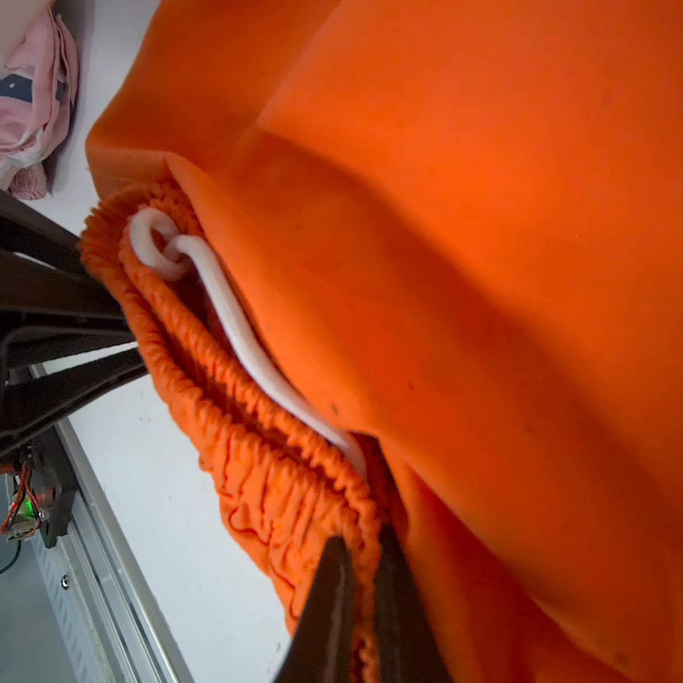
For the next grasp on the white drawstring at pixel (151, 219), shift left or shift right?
Left.
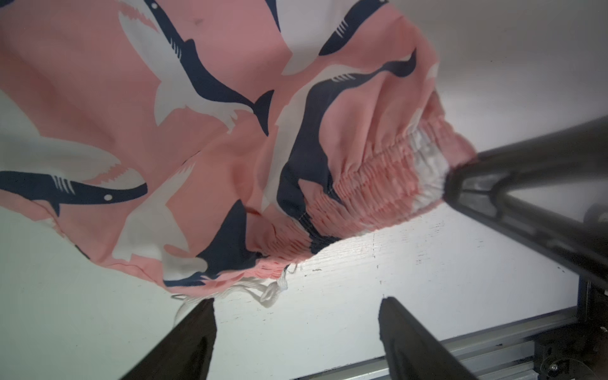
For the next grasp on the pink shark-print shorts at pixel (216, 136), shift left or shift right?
Left.
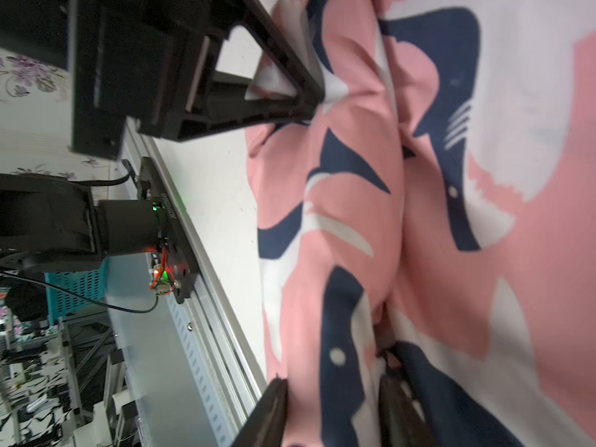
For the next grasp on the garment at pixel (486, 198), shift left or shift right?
Right.
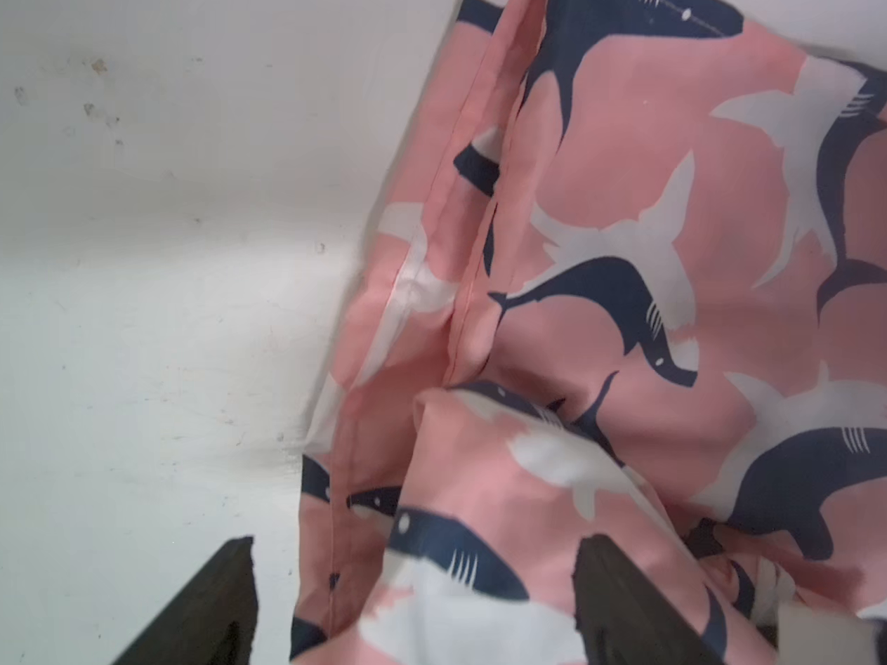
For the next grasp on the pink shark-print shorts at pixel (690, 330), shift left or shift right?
Right.
